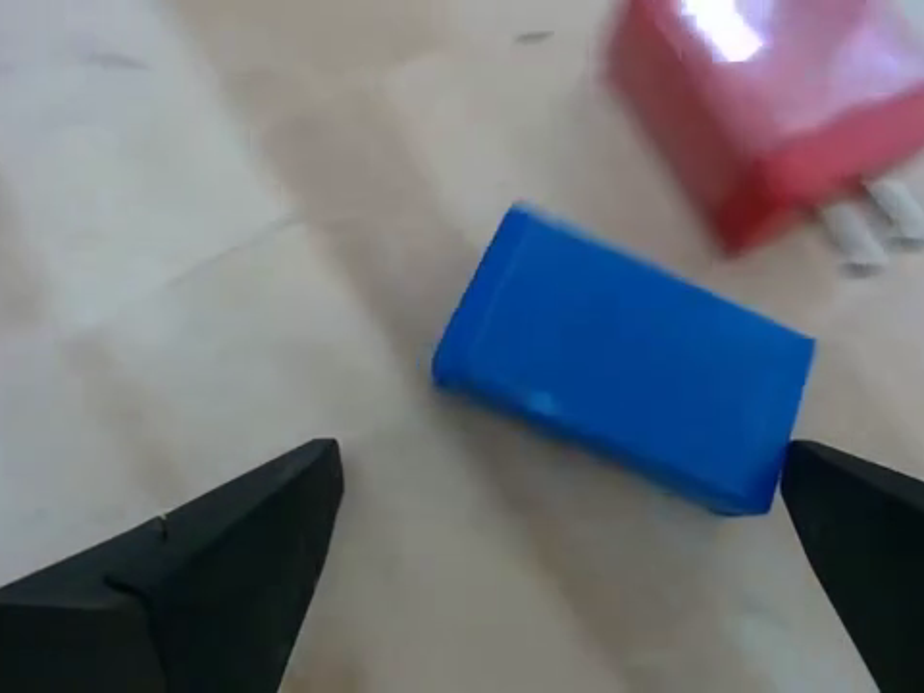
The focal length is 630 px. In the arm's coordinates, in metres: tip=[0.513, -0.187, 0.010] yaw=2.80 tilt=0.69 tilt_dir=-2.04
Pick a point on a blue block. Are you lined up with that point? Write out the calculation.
Blue block: pixel (593, 345)
Where the gripper would land, going straight down: (559, 461)
Offset right in the image ~ 0.002 m
Offset up in the image ~ 0.015 m
Image right, in the arm's axes = (cos(yaw), sin(yaw)) = (cos(2.80), sin(2.80)) = (-0.942, 0.335)
Image up, in the arm's axes = (-sin(yaw), cos(yaw)) = (-0.335, -0.942)
Move = offset right * image right + offset up * image up = 0.002 * (-0.942, 0.335) + 0.015 * (-0.335, -0.942) = (-0.007, -0.013) m
New position = tip + move = (0.513, -0.187) + (-0.007, -0.013) = (0.506, -0.200) m
Length of the move = sqrt((-0.007)**2 + (-0.013)**2) = 0.015 m
Lined up (within 0.02 m)? 0.015 < 0.02, so yes
